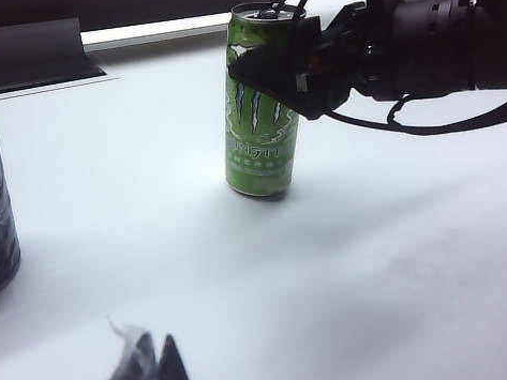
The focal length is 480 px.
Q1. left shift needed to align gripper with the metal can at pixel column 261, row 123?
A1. No.

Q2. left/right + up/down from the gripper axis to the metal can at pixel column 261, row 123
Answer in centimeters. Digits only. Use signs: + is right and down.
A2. [5.1, 7.3]

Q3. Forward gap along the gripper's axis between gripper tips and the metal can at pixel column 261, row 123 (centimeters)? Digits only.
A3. 26.7

